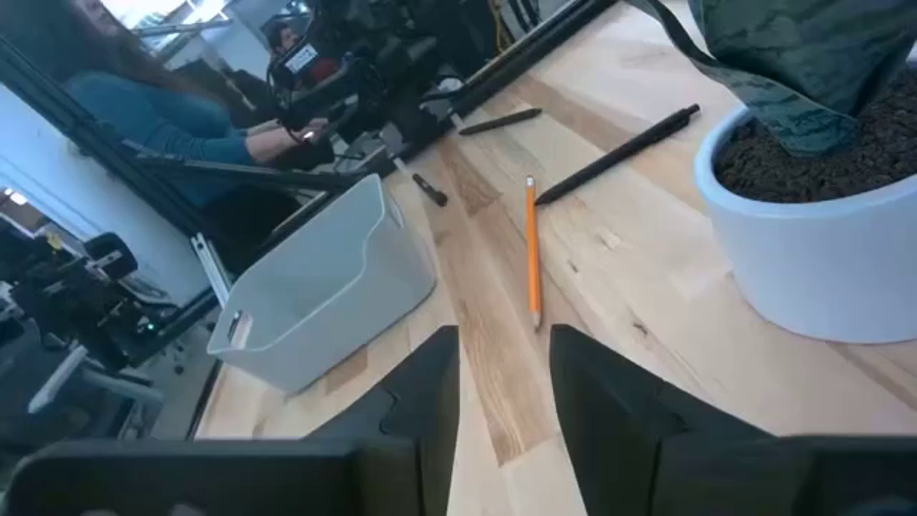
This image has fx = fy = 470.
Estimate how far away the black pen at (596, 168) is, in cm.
36.2
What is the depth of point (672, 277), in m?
0.267
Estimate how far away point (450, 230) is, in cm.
47.3
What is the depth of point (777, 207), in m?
0.164
